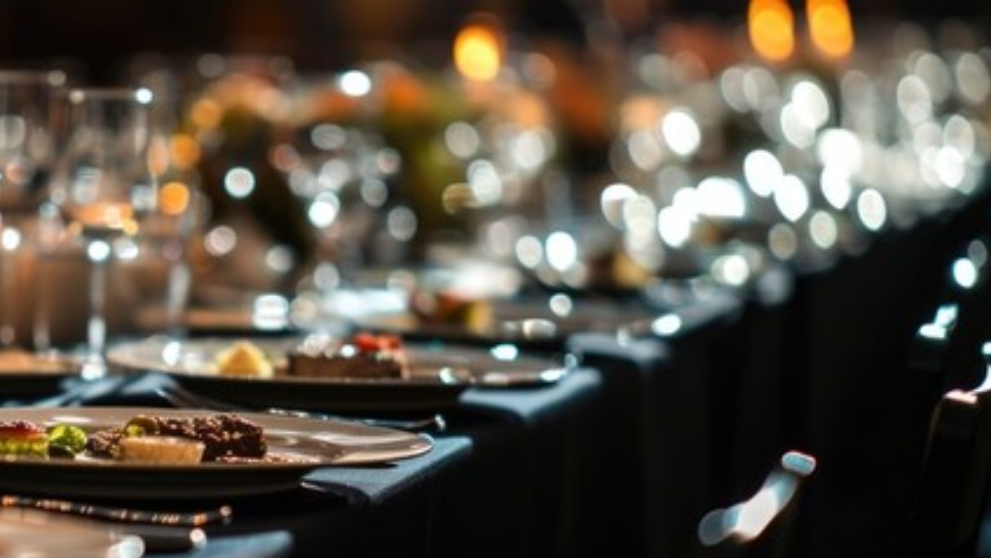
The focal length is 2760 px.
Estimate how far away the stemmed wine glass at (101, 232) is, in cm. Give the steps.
Edge pixels: (101, 88), (101, 375)
Real size parallel to the image plane ≈ 32.2 cm
Apparent size = 375 - 88 = 287 px
Distance from the camera = focal length × real size / apparent size = 2760 × 32.2 / 287 = 309.7 cm
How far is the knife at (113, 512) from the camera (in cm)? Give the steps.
Edge pixels: (0, 503), (232, 517)
Real size parallel to the image plane ≈ 15.5 cm
Apparent size = √((232 - 0)² + (517 - 503)²) = 232 px
Distance from the camera = focal length × real size / apparent size = 2760 × 15.5 / 232 = 184.4 cm
